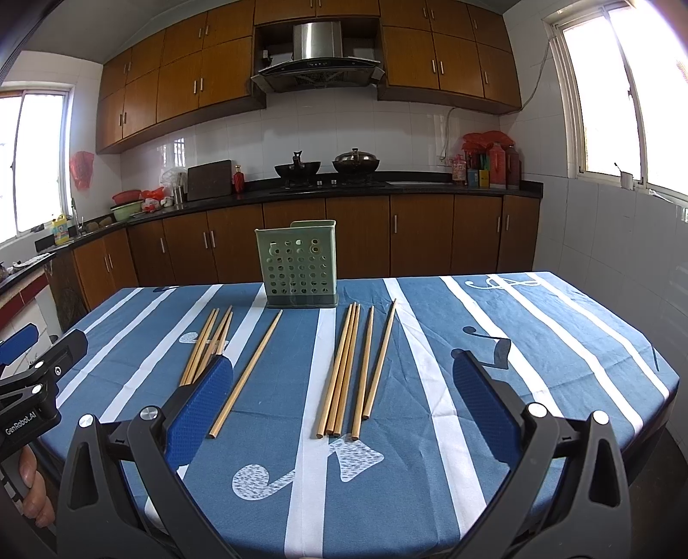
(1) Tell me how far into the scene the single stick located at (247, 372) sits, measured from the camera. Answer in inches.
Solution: 11.8
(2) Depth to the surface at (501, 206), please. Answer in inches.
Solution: 58.9
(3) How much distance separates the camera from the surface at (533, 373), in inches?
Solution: 10.3
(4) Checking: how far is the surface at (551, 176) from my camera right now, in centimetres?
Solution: 130.6
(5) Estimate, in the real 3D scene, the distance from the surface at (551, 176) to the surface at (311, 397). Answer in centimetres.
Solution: 198.0
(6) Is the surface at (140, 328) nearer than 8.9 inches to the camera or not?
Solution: No.
